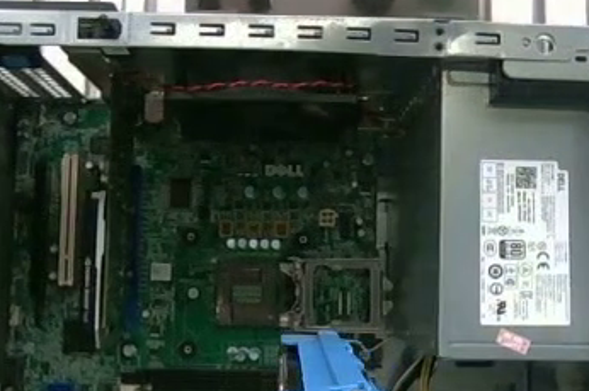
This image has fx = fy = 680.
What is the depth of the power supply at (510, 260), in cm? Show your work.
Real size ≈ 12.8 cm
Endpoints: (510, 84), (510, 357)
Apparent size = 357 - 84 = 273 px
Depth = focal length × real size / apparent size = 680 × 12.8 / 273 = 31.9 cm
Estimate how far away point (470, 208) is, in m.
0.316
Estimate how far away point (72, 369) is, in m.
0.444
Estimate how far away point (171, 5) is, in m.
0.480
